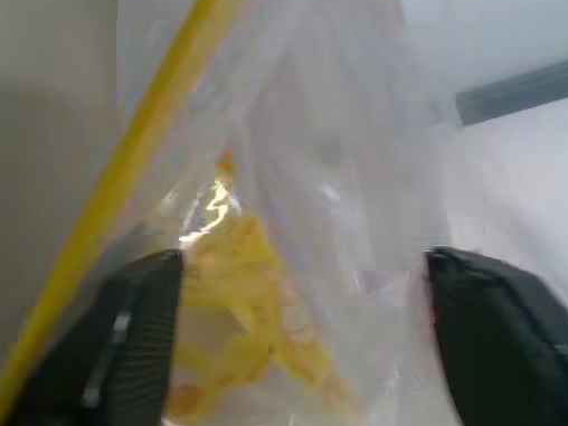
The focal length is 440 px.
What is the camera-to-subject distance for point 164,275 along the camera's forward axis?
7.2 centimetres

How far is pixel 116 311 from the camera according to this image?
0.239 feet

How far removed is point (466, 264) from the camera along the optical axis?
0.220 feet

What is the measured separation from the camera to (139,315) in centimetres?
7.3
